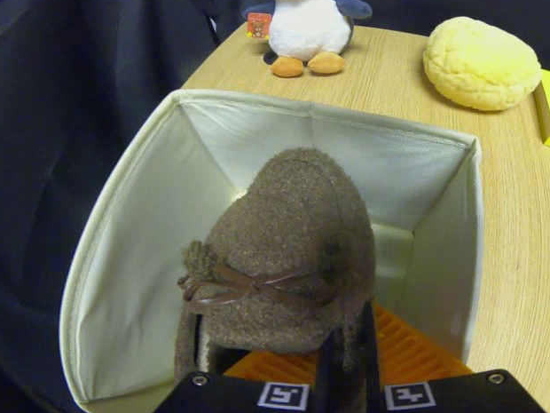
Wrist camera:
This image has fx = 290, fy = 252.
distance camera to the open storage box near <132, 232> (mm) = 182
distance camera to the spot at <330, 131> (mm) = 158
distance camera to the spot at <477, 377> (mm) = 55
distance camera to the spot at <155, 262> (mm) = 206
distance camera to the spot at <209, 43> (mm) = 697
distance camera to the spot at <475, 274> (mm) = 99
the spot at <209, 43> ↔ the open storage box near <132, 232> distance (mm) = 751
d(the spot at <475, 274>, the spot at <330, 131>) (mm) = 116
